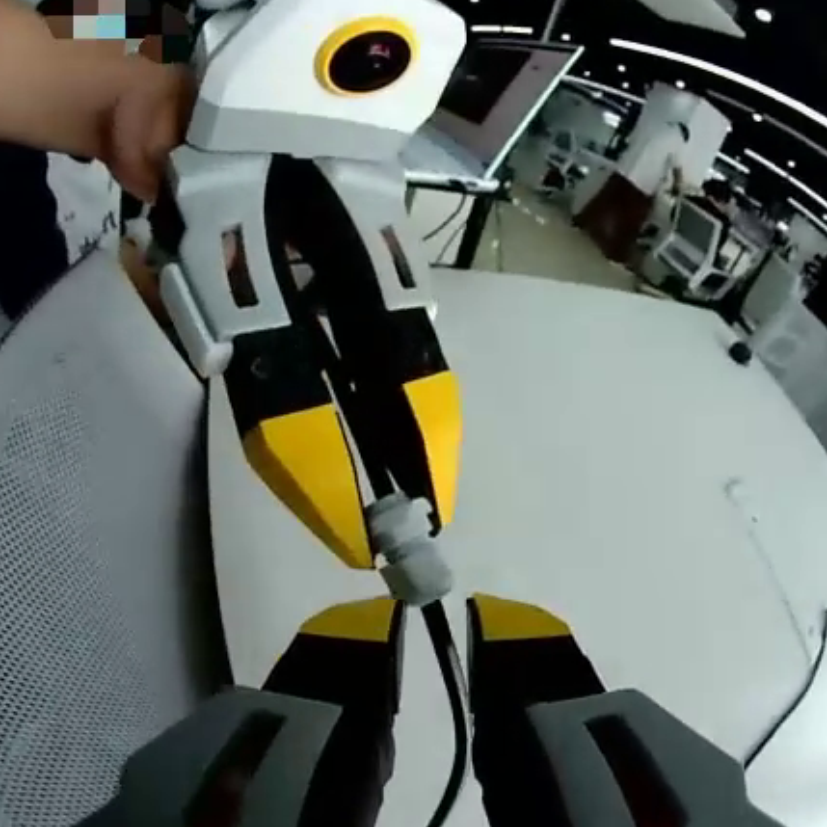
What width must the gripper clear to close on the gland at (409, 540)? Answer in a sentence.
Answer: A gripper closing on the gland at (409, 540) needs an opening of about 1.7 centimetres.
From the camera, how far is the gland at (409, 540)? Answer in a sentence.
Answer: The camera is separated from the gland at (409, 540) by 11.0 centimetres.
